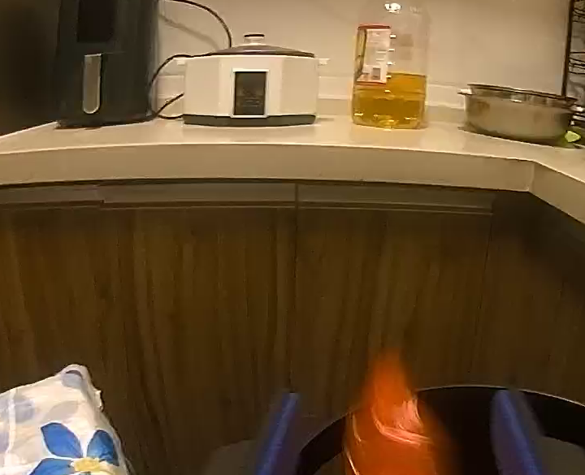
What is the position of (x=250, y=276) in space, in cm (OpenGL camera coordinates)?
(-6.2, -5.6, -73.3)

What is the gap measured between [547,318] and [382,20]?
654mm

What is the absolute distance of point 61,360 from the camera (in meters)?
0.785

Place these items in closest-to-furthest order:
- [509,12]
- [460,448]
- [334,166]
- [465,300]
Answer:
[460,448] → [334,166] → [465,300] → [509,12]

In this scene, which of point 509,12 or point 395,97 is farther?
point 509,12

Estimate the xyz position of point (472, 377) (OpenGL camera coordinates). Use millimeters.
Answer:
(300, -238, -786)

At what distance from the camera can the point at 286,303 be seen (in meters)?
0.746

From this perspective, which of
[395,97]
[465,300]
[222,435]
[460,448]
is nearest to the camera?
[460,448]

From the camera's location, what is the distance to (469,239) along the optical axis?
0.713 metres

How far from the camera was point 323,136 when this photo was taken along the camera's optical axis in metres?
0.768

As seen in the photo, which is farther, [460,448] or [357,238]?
[357,238]

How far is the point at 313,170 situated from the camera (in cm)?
67.5

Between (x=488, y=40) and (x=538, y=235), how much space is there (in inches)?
26.81

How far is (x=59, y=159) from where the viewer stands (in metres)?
0.673

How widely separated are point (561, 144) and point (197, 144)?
33.31 inches

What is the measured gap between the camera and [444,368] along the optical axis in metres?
0.784

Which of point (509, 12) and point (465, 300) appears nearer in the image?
point (465, 300)

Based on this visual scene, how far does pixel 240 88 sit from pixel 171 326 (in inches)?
16.66

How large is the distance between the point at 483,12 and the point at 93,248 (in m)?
1.026

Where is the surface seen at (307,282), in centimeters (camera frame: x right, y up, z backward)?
(2.2, -6.6, -73.6)

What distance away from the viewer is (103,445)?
337mm

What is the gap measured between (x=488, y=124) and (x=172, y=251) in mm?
699

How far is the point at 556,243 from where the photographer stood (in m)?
0.618
